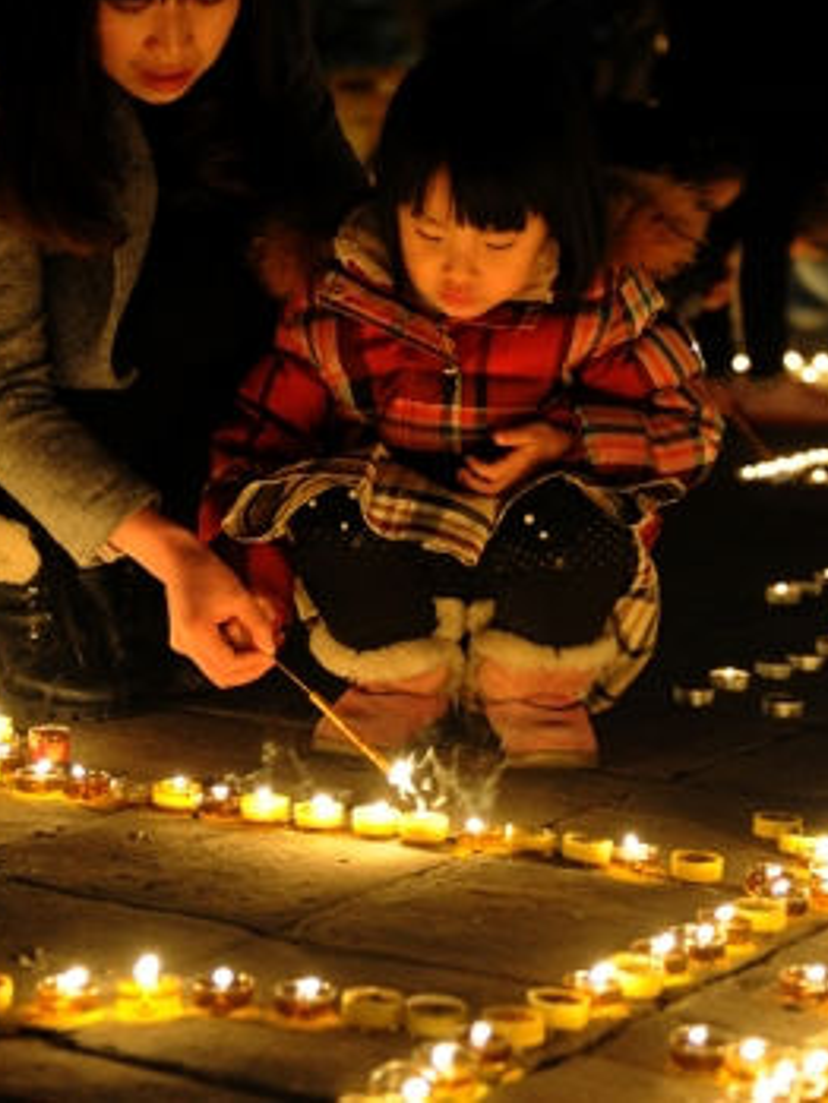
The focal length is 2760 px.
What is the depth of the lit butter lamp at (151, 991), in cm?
289.8
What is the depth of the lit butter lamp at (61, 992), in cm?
288.6
